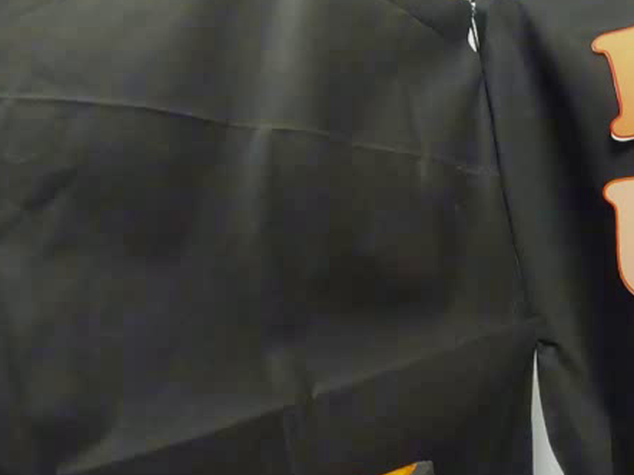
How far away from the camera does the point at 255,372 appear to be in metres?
0.53

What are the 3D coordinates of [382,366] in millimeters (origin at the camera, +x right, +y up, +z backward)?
(90, -218, -659)

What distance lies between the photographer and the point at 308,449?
0.54m

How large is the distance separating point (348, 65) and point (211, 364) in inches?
21.63

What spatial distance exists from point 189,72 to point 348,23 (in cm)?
34.6

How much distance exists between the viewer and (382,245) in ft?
2.35

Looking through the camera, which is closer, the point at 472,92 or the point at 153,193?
the point at 153,193

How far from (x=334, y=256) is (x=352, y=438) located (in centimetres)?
28.8

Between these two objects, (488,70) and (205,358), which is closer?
(205,358)

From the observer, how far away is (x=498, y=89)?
3.401 ft

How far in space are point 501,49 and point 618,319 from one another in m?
0.84

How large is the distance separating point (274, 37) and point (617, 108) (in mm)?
728

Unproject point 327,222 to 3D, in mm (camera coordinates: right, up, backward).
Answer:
(14, 23, -650)

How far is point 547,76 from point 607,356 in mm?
815

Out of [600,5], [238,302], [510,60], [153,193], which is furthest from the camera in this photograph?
[510,60]

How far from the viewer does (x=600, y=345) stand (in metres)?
0.89

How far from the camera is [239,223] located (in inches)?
22.00

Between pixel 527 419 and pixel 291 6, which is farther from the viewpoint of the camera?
pixel 527 419

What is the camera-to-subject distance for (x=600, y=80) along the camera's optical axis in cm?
82.5

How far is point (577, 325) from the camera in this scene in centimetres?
91.7

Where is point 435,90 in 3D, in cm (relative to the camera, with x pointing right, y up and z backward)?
(22.7, 35.6, -91.0)

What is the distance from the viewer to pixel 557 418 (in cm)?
93.5

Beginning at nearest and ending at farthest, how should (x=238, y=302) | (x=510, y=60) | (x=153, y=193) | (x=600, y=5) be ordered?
1. (x=153, y=193)
2. (x=238, y=302)
3. (x=600, y=5)
4. (x=510, y=60)
